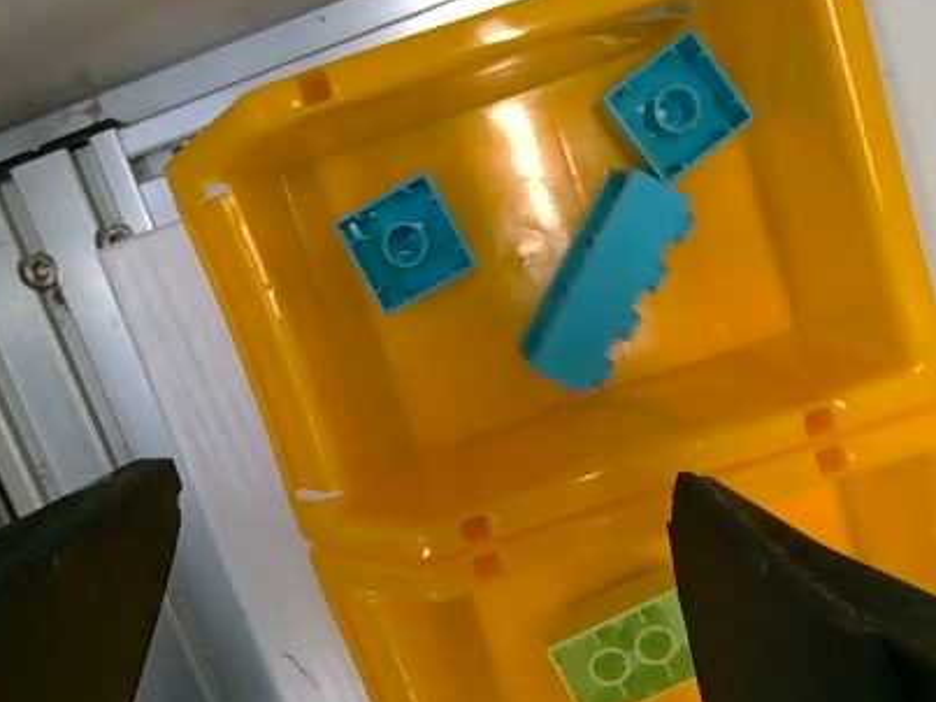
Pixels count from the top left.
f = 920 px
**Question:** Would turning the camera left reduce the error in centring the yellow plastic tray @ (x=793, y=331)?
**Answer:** No.

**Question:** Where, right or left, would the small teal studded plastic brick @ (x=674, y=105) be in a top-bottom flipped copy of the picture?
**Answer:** Right.

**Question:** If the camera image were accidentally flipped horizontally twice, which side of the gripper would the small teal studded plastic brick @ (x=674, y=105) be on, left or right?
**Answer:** Right.

